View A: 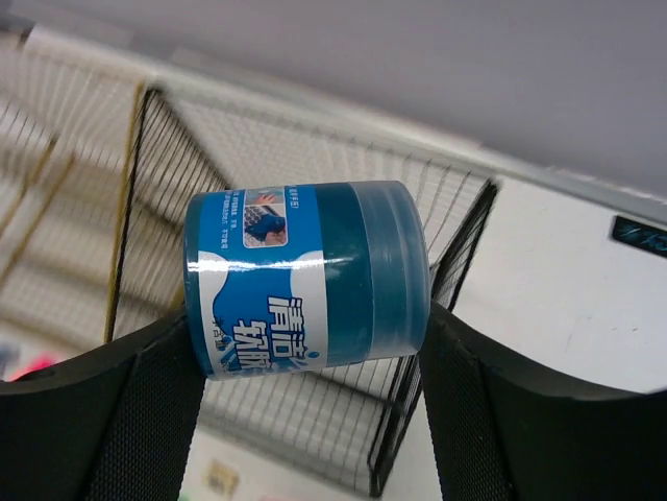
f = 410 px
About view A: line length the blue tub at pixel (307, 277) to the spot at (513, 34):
35.9 cm
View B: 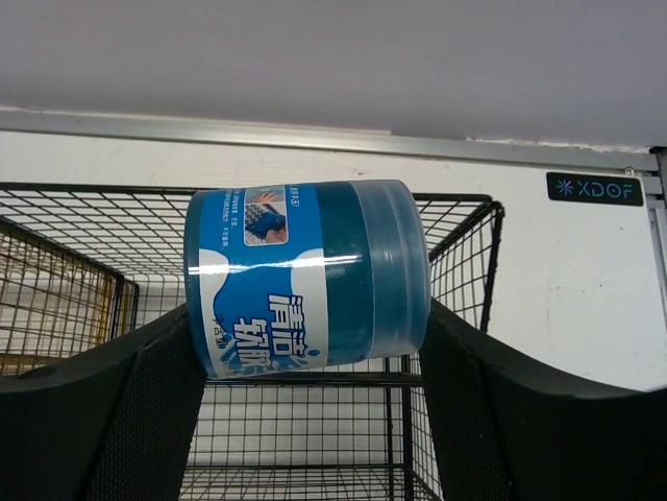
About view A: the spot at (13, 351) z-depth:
49.3 cm
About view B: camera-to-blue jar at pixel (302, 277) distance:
10.9 cm
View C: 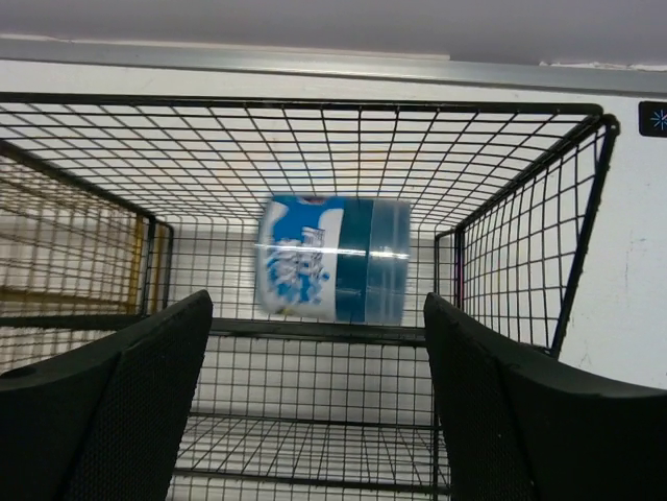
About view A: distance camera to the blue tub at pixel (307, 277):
11.0 cm
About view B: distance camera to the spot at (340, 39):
32.7 cm
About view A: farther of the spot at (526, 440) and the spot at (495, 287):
the spot at (495, 287)
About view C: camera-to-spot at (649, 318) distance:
34.8 cm
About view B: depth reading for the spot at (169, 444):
10.5 cm
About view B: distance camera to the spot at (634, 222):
44.3 cm
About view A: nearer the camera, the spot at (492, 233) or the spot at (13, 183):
the spot at (492, 233)
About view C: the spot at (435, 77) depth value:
38.5 cm
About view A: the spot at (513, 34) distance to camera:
35.7 cm
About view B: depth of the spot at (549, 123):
43.2 cm
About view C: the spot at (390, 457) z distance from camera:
34.0 cm
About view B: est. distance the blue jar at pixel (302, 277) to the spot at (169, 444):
5.6 cm
